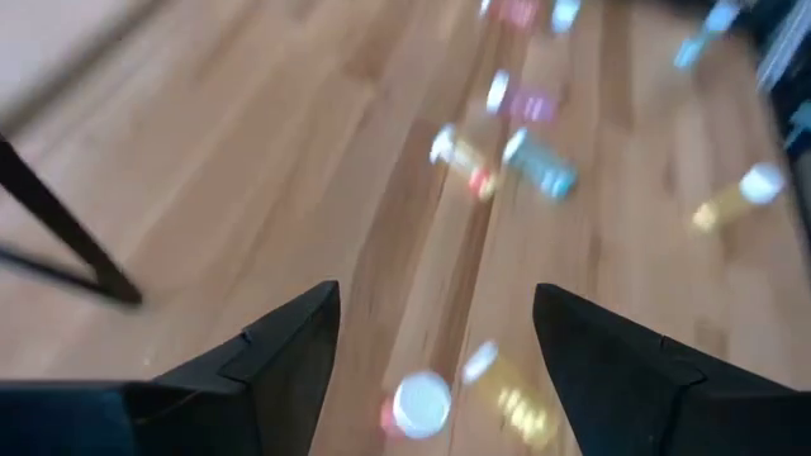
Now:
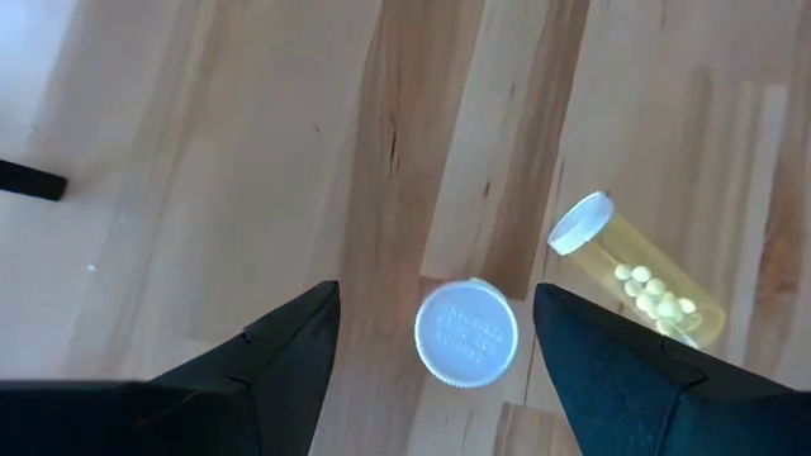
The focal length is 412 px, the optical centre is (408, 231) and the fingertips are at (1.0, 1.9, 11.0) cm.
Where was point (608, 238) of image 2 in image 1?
[497, 370]
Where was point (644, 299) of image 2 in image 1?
[516, 414]
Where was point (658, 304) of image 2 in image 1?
[523, 420]
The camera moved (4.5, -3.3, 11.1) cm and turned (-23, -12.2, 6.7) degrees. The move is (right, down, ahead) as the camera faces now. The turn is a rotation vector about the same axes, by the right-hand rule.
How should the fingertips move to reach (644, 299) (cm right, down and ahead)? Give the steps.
In image 1: (516, 414)
Lens distortion: small
Corrected for the turn = (516, 414) rotated by (23, 12.2, -6.7) degrees = (615, 226)
Disparity in y = 226 - 299 = -73 px
Pixels from centre = 226 - 231 = -5 px
Depth = (focal length × move down - pixels from centre × move ahead) / disparity = (412 × (-3.3) - (-5) × 11.1) / (-73) = (-1359.6 - (-55.5)) / (-73) = -1304.1 / (-73) = 17.9 cm
Right of the camera = (x - centre x) × depth / focal length = (644 - 408) × 17.9 / 412 = 10.3 cm
Down from the camera = (y - centre y) × depth / focal length = (299 - 231) × 17.9 / 412 = 3.0 cm
Offset = (right, down, depth) - fingertips = (10.3, 3.0, 17.9) - (1.0, 1.9, 11.0) = (9.3, 1.1, 6.9) cm
If I closed now, would that point be between the fingertips? no
